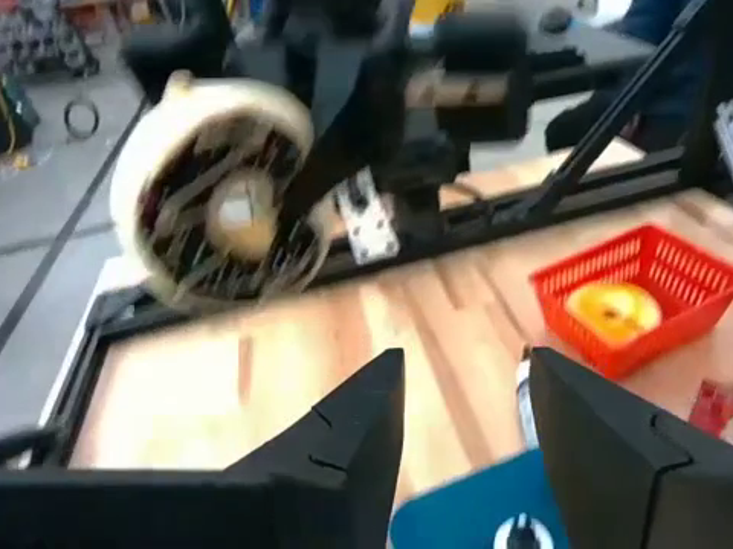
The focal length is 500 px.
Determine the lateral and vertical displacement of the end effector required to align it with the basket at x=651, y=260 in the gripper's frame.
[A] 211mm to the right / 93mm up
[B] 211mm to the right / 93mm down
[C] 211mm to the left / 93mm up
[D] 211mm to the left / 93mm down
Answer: B
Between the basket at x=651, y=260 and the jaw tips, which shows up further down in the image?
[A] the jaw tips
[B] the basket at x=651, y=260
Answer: A
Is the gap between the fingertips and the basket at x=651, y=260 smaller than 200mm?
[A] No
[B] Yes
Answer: A
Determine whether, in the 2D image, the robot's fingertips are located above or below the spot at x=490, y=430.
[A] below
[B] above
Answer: B
